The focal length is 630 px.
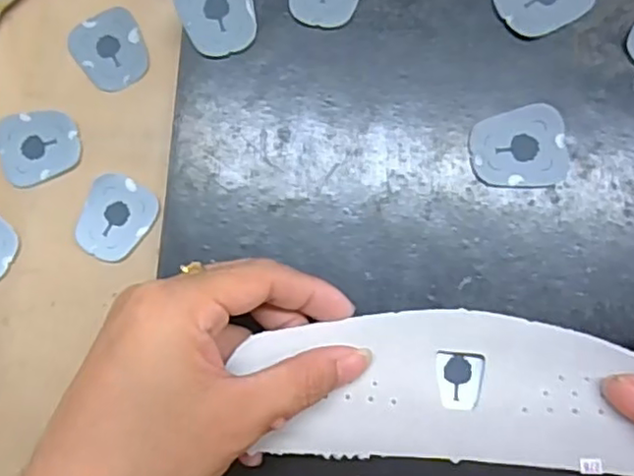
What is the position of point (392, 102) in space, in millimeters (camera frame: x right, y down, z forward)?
(32, -58, 269)

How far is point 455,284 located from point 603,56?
0.378 ft

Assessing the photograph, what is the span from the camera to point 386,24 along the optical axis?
10.70 inches

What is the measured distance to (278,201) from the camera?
268mm

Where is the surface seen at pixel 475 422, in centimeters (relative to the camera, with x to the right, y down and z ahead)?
(6.2, 7.2, 24.9)

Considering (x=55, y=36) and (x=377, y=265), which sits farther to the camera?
(x=55, y=36)

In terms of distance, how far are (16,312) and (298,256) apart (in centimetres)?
13.7

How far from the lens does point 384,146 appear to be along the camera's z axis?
0.879 ft

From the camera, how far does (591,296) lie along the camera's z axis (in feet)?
0.84

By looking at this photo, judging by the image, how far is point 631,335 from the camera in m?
0.26

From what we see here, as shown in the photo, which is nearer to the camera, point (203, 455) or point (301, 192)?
point (203, 455)

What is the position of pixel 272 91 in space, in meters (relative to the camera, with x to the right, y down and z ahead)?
(-0.019, -0.064, 0.273)

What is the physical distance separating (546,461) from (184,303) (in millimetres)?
149

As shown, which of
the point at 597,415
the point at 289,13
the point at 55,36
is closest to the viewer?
the point at 597,415

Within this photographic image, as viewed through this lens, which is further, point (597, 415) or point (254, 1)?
point (254, 1)

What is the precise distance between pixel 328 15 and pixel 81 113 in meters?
0.13

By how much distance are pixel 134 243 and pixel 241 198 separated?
0.197 ft

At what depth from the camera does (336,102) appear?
0.887 ft

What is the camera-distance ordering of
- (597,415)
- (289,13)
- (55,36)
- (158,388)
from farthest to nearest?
(55,36)
(289,13)
(597,415)
(158,388)

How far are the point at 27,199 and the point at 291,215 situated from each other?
5.08 inches

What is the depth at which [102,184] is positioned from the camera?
29.3cm

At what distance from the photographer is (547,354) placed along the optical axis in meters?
0.24

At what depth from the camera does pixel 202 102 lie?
27.3 centimetres
